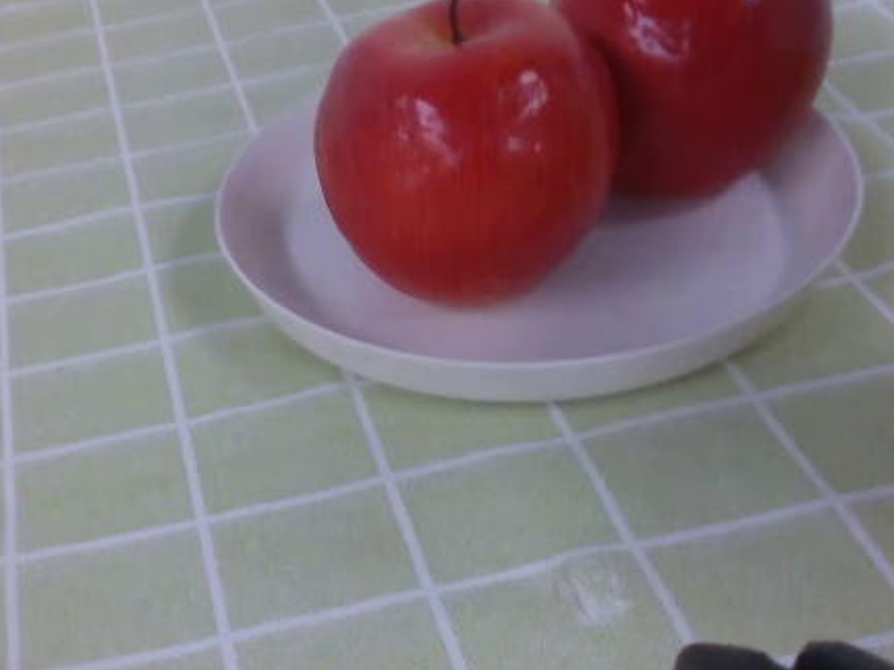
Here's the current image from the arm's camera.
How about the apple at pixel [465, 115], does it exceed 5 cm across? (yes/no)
yes
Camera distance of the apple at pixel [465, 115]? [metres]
0.302 m
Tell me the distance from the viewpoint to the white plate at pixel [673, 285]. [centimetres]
35.3 cm
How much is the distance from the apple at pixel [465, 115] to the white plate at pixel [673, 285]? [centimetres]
8.9 cm
